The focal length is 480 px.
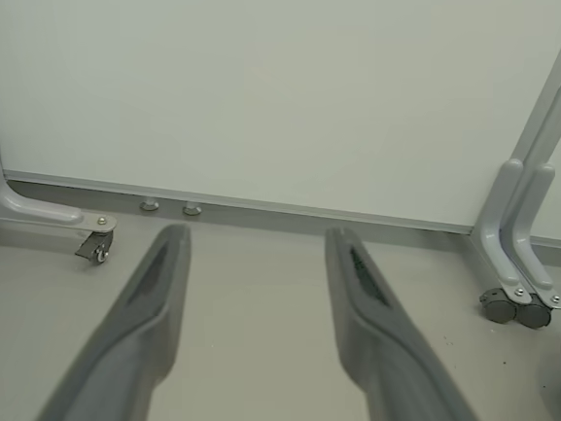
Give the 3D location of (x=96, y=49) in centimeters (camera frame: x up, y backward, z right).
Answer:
(25.8, -73.8, -29.2)

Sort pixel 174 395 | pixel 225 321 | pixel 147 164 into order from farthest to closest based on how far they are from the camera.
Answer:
pixel 147 164 → pixel 225 321 → pixel 174 395

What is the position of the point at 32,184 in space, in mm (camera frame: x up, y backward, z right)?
(50, -869, -471)

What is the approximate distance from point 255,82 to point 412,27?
0.262 meters

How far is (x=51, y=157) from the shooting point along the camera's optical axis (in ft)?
2.721

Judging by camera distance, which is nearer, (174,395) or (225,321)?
(174,395)

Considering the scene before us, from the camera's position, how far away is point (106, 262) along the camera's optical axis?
0.803 m

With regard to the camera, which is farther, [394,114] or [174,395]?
[394,114]

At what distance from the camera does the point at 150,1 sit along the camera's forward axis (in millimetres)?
709

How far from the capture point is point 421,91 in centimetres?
82.5

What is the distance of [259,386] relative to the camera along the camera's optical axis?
2.165 feet

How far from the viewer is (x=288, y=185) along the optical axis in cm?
90.2

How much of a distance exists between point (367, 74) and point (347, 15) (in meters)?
0.102

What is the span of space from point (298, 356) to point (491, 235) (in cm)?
47.8

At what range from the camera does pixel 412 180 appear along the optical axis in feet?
3.006

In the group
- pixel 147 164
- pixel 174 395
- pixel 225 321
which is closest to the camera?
pixel 174 395

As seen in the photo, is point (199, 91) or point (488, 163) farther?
point (488, 163)

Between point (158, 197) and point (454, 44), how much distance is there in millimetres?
611

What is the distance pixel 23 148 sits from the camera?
0.814 meters

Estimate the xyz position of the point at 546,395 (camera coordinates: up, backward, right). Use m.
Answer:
(-0.283, -0.745, 0.407)

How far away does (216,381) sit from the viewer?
0.652m

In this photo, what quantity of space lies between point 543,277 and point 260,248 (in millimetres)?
518

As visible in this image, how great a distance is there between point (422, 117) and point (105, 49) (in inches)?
21.45
